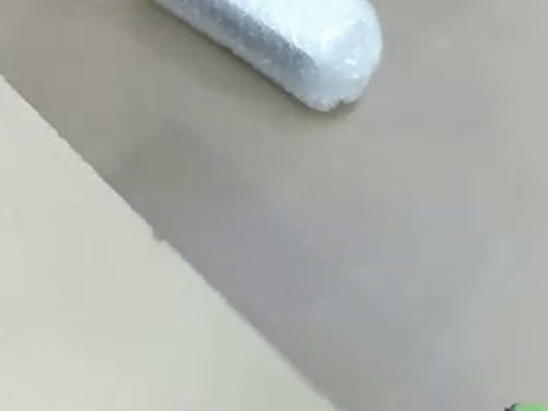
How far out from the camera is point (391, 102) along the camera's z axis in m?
0.46

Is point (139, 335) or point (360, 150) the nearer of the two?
point (139, 335)

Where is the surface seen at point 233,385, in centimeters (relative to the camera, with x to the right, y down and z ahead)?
(-1.8, 8.1, 30.6)

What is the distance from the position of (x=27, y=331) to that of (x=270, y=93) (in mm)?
228

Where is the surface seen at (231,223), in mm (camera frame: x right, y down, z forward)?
(-27, 11, 438)

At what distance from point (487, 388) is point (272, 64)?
0.24 meters

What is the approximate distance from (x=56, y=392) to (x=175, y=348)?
6.1 cm

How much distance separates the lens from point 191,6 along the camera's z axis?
0.43 meters

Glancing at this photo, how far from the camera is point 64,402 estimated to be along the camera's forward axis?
12.03 inches

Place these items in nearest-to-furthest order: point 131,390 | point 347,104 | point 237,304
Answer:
1. point 131,390
2. point 237,304
3. point 347,104

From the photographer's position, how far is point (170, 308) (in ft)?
1.03

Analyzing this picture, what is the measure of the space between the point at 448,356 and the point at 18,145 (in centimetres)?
28.3

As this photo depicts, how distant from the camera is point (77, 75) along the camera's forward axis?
459 millimetres

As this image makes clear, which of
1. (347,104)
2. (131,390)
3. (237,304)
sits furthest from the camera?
(347,104)

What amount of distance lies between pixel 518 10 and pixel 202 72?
9.17 inches

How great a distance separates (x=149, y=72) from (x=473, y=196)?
0.23 m

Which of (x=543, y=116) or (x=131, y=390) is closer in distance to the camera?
(x=131, y=390)

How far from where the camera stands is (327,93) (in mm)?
420

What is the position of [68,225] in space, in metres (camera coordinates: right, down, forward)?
(-0.097, 0.009, 0.320)

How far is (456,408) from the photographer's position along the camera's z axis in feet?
1.36

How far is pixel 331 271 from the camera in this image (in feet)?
1.42

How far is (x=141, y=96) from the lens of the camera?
0.46m

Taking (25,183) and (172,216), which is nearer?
(25,183)
